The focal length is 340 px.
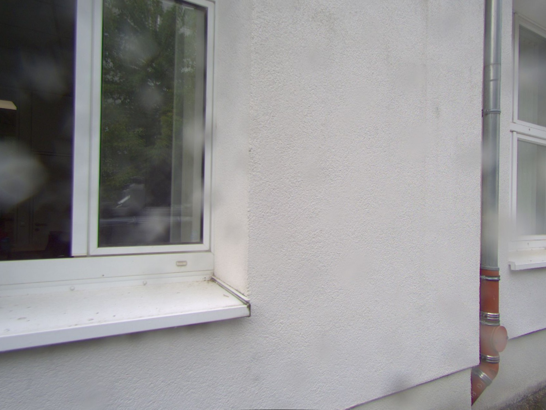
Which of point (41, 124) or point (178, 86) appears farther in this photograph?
point (41, 124)

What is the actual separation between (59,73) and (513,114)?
4390 mm

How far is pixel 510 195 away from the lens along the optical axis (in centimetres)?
380

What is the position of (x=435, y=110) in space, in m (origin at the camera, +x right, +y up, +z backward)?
(0.93, 0.52, -1.90)

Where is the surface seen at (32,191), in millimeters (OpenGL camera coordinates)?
(-3693, 194, -5264)

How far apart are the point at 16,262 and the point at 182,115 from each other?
3.05m

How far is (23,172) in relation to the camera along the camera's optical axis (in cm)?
520

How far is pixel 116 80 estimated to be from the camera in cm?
146

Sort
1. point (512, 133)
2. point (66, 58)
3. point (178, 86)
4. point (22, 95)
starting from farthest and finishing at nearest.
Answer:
1. point (22, 95)
2. point (512, 133)
3. point (178, 86)
4. point (66, 58)

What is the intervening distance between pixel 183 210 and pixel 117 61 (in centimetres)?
89

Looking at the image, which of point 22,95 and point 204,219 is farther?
point 22,95

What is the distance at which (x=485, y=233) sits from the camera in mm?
2184

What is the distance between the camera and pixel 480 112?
7.13ft

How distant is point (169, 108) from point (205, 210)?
0.97m

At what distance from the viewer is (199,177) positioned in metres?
1.71

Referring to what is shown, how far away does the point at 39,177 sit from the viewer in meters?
5.31

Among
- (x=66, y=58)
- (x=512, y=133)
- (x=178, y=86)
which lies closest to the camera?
(x=66, y=58)

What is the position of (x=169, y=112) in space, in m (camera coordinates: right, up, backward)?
(-0.66, 0.57, -2.18)

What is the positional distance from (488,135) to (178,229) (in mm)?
2107

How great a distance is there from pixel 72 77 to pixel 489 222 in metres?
2.59

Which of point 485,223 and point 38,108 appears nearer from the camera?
point 485,223

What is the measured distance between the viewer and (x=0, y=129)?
7396 mm

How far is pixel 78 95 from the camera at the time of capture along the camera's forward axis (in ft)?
4.70
